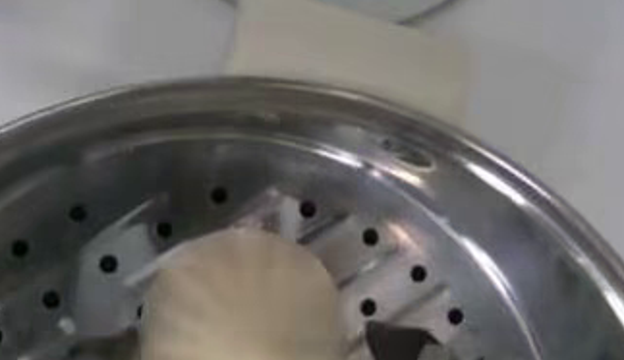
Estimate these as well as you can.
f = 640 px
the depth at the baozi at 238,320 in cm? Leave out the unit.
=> 24.3
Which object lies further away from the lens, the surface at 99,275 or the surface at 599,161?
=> surface at 599,161
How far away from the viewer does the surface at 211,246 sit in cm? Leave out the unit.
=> 25.3
